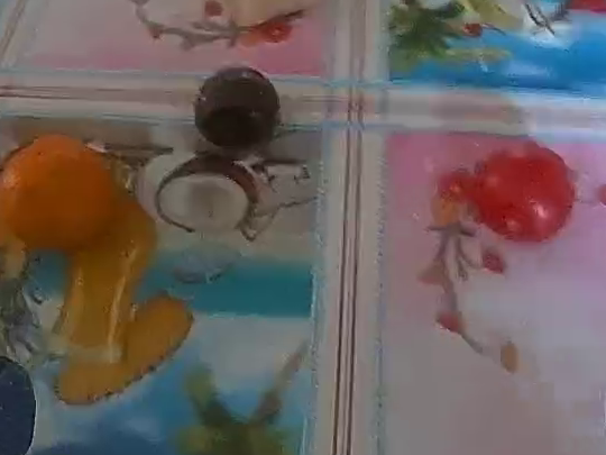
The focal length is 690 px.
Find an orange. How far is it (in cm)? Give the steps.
Location: (55, 194)
Endpoints: (48, 250), (62, 135)
Apparent size = √((62 - 48)² + (250 - 135)²) = 116 px
Actual size ≈ 3.5 cm
Depth = focal length × actual size / apparent size = 690 × 3.5 / 116 = 20.8 cm
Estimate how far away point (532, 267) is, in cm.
20.6
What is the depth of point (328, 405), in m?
0.181
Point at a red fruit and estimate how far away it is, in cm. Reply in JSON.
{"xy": [523, 189], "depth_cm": 21.2}
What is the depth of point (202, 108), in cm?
22.2
